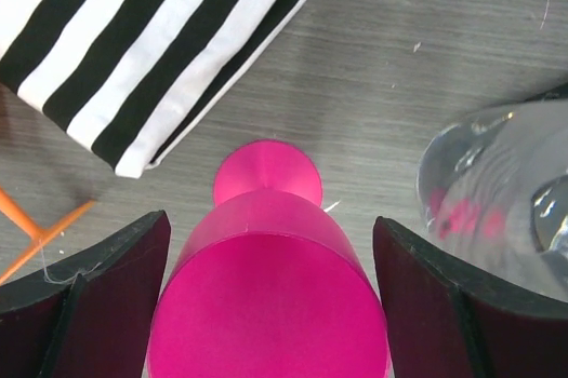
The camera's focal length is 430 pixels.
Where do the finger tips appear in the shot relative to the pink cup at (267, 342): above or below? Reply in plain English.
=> The finger tips appear above the pink cup at (267, 342) in the shot.
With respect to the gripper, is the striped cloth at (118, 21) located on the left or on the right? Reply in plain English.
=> Relative to my fingers, the striped cloth is on my left.
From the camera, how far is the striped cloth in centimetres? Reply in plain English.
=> The depth of the striped cloth is 25.5 centimeters.
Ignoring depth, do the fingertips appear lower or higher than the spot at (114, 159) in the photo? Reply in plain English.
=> The fingertips are lower in the photo.
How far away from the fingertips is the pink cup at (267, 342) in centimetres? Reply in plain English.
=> The separation between the fingertips and the pink cup measures 4.1 centimeters.
